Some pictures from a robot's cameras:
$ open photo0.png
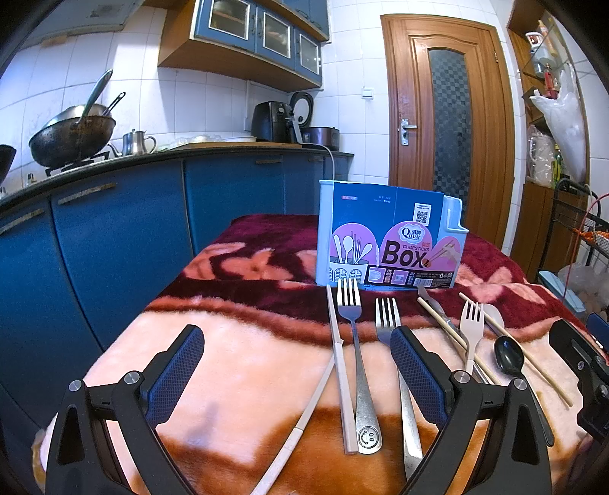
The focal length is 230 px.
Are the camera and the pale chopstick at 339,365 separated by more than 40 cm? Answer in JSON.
{"estimate": false}
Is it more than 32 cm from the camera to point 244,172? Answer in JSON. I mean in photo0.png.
{"estimate": true}
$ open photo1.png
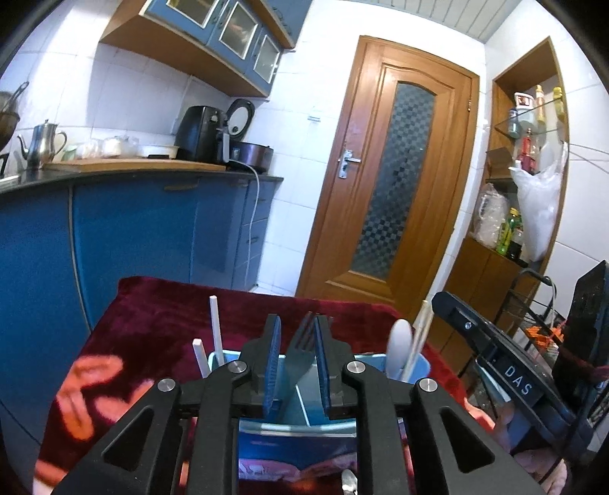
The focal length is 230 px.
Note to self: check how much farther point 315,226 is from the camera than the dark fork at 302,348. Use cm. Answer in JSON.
{"estimate_cm": 129.4}
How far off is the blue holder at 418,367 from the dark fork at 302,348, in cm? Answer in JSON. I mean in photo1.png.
{"estimate_cm": 12.9}
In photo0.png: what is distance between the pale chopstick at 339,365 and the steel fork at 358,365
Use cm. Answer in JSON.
{"estimate_cm": 1.6}
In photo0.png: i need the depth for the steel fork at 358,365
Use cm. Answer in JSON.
{"estimate_cm": 15.8}
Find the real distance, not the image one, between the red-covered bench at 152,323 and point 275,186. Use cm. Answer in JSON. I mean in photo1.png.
{"estimate_cm": 129.7}
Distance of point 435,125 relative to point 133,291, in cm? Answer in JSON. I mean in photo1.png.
{"estimate_cm": 160.6}
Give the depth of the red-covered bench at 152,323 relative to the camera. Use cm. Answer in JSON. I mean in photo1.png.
{"estimate_cm": 28.5}
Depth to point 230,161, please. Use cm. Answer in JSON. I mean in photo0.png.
{"estimate_cm": 69.2}
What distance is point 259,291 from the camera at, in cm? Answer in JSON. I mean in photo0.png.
{"estimate_cm": 25.6}
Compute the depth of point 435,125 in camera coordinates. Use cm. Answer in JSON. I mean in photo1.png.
{"estimate_cm": 108.5}
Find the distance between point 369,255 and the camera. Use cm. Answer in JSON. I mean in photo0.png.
{"estimate_cm": 24.4}
